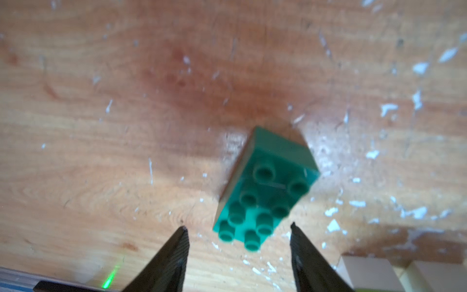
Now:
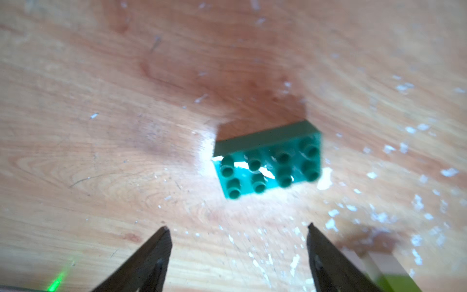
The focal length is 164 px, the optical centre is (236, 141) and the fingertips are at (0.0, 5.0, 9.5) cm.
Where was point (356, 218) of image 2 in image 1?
[374, 216]
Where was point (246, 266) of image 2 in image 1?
[247, 274]
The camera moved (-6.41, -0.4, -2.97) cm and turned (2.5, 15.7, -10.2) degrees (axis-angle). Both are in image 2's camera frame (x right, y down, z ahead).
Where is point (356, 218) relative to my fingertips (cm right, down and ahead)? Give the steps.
Same point in image 1: (374, 216)
Lens distortion: small
Without the rotation = (374, 216) rotated by (-2.5, -15.7, 10.2) degrees = (299, 229)
Shift in x = 299 - 356 = -57 px
Pixels from centre = 299 - 236 = 63 px
Depth = (focal length × move right - pixels from centre × move ahead) / shift = (164 × (-6.41) - 63 × (-2.97)) / (-57) = (-1051.24 - (-187.11)) / (-57) = -864.13 / (-57) = 15.2 cm
Right of the camera ≈ 11.2 cm
Down from the camera ≈ 6.6 cm
Offset = (right, down, depth) - fingertips = (11.2, 6.6, 15.2) - (0.0, 5.0, 9.5) = (11.2, 1.6, 5.7) cm
Between the fingers? no
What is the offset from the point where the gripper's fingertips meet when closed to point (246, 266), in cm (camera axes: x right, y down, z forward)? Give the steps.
Same point in image 1: (247, 274)
Lens distortion: small
Without the rotation = (247, 274) rotated by (-2.5, -15.7, 10.2) degrees = (175, 288)
Shift in x = 175 - 246 = -71 px
Pixels from centre = 175 - 236 = -61 px
Depth = (focal length × move right - pixels from centre × move ahead) / shift = (164 × (-6.41) - (-61) × (-2.97)) / (-71) = (-1051.24 - 181.17) / (-71) = -1232.41 / (-71) = 17.4 cm
Right of the camera ≈ 1.1 cm
Down from the camera ≈ 12.5 cm
Offset = (right, down, depth) - fingertips = (1.1, 12.5, 17.4) - (0.0, 5.0, 9.5) = (1.1, 7.5, 7.9) cm
Between the fingers? no
